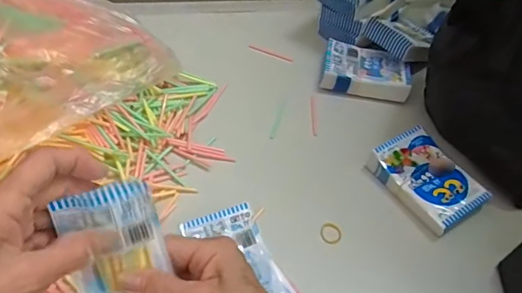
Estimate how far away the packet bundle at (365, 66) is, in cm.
57.7
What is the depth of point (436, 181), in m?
0.46
